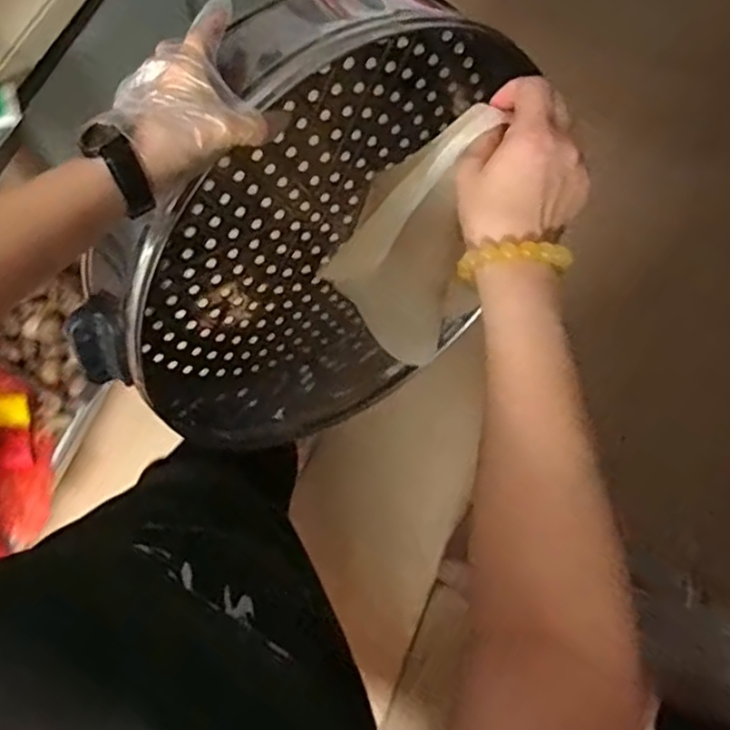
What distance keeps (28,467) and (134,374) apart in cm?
78.2

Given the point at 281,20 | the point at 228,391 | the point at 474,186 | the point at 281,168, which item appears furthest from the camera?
the point at 228,391

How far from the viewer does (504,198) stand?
415 mm

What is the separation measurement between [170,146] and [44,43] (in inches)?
20.33

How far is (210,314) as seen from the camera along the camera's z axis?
2.482 feet

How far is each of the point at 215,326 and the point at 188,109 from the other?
363 mm

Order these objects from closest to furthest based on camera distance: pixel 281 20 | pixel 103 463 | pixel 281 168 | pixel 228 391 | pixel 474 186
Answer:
pixel 474 186 → pixel 281 20 → pixel 281 168 → pixel 228 391 → pixel 103 463

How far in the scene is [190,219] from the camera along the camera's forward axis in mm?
632

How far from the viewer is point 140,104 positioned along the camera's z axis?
1.439ft

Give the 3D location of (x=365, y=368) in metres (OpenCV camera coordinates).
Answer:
(-0.004, -0.006, 1.005)

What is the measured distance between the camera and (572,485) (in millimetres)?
369

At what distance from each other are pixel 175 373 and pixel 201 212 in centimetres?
22.4

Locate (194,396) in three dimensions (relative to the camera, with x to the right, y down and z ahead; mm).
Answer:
(-210, 31, 843)

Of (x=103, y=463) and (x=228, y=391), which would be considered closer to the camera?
(x=228, y=391)

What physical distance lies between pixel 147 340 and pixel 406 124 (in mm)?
360

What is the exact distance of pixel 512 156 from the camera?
41.0 centimetres

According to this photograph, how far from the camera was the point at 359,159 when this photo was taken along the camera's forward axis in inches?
28.25

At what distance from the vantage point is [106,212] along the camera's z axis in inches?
16.71

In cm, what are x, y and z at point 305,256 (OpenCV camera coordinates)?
(-7.0, -12.9, 77.9)

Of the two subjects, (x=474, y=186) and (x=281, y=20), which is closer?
(x=474, y=186)

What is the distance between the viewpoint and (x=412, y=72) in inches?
26.38

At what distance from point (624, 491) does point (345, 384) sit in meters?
1.007
